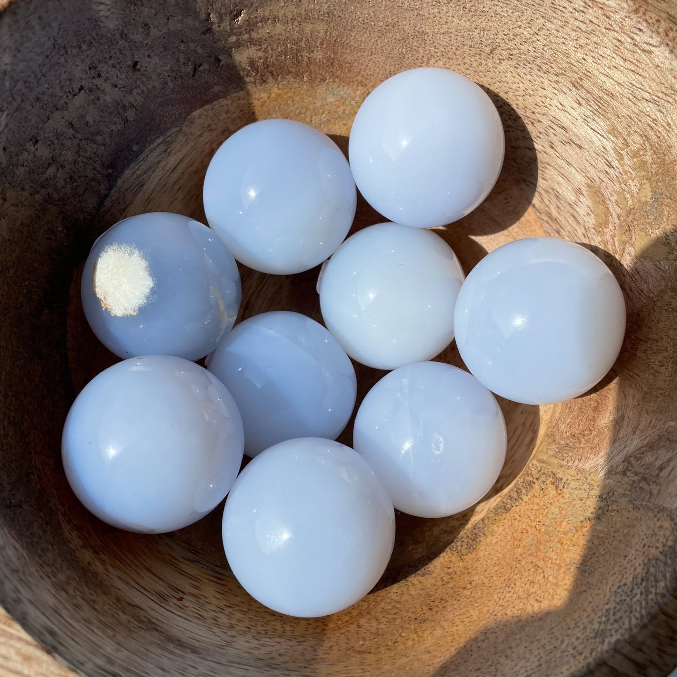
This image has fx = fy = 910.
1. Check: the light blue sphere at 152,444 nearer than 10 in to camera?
yes
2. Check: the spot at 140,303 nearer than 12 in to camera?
yes
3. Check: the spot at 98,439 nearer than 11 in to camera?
yes
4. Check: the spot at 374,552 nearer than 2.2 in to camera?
no
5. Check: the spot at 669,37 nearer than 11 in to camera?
yes
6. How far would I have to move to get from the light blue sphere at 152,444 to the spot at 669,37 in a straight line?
8.4 cm
